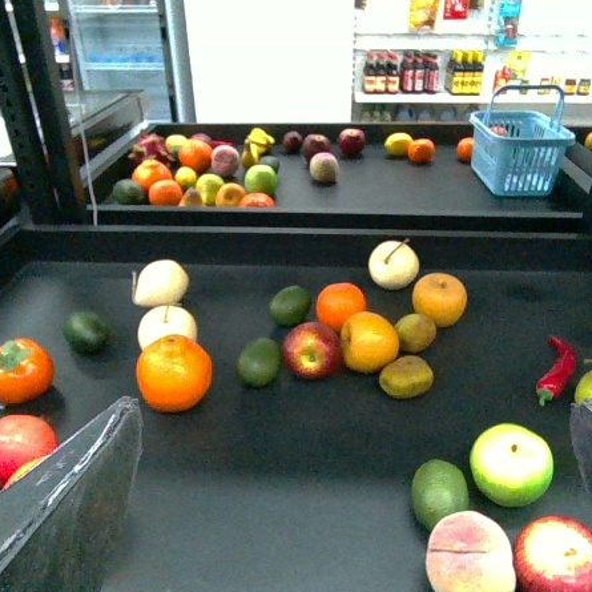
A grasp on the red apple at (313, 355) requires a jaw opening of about 8.0 cm.
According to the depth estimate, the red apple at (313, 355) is 71.4 cm from the camera.
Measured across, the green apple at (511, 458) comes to 8.1 cm.
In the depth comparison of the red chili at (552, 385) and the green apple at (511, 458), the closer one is the green apple.
